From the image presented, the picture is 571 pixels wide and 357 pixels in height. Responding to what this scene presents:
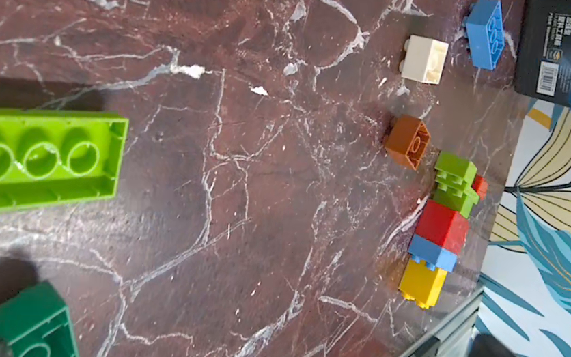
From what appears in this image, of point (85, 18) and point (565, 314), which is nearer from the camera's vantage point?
point (85, 18)

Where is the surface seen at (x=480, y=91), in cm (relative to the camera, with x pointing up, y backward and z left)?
(9.9, -55.4, -22.4)

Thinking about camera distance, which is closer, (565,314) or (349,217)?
(349,217)

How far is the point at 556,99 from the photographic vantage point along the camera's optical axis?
0.62m

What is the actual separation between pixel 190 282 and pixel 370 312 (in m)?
0.28

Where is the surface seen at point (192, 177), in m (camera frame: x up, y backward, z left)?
(0.001, -0.237, 0.049)

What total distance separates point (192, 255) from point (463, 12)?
0.34m

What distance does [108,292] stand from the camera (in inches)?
8.70

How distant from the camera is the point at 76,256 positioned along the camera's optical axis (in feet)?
0.65

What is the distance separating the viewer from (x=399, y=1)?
0.34m

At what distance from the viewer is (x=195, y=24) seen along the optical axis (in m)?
0.20

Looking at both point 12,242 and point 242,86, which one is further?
point 242,86

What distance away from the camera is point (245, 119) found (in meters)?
0.25

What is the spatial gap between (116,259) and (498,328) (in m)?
0.81

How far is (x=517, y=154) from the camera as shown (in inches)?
32.09

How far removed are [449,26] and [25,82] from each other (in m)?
0.38

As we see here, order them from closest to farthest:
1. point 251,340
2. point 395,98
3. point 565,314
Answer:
point 251,340 → point 395,98 → point 565,314

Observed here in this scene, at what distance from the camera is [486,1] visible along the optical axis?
1.444ft

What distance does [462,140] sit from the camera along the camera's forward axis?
55.9 centimetres

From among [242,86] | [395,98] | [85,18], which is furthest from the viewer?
[395,98]

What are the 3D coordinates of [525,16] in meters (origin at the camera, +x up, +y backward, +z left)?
(0.194, -0.586, -0.299)

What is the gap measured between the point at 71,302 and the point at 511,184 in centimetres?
78.1

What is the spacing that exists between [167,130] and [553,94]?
0.57m
